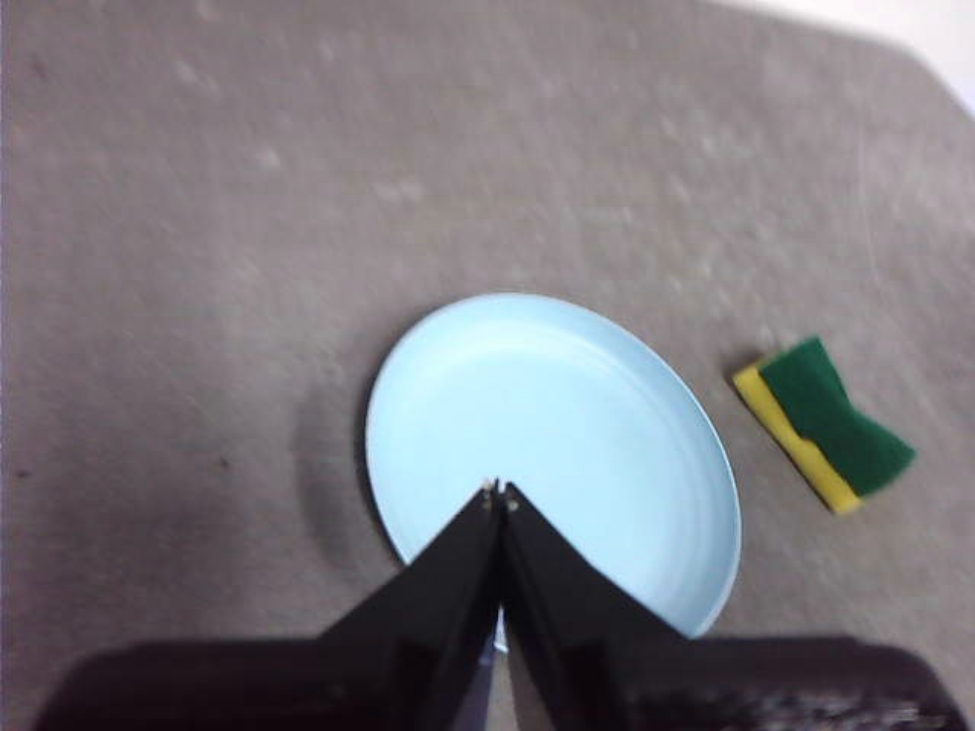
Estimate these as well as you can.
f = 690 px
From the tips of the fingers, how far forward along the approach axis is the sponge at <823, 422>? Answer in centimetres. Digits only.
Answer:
28.1
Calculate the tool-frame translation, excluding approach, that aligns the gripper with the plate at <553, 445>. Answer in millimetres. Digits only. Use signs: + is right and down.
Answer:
(30, 99)
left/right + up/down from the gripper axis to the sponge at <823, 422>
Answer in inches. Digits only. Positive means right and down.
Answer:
(8.0, 4.5)
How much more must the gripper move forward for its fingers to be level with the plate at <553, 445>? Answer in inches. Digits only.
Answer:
8.7
